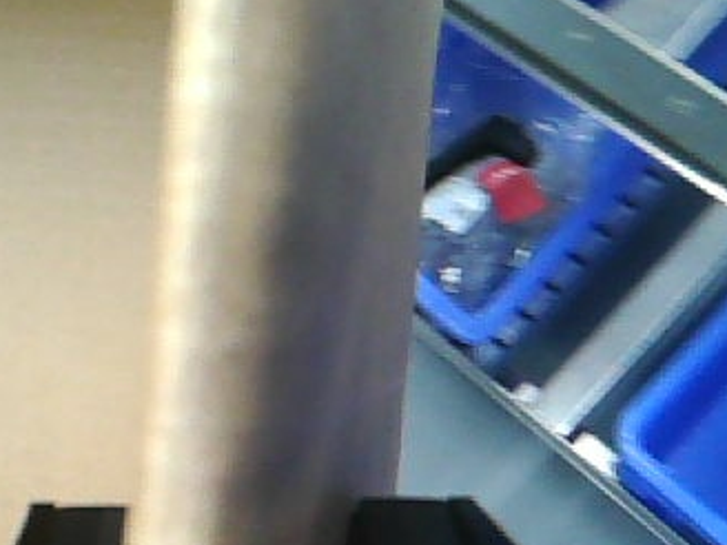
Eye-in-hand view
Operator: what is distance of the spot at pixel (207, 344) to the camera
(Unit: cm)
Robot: 7.9 centimeters
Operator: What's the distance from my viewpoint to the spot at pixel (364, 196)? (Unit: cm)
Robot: 10.1 centimeters
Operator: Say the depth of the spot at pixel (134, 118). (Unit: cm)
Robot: 31.7 centimeters
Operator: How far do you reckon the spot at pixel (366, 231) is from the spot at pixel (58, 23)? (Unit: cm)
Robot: 24.8 centimeters
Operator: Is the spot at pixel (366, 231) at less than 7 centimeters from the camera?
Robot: nope
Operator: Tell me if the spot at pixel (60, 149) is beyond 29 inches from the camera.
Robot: nope
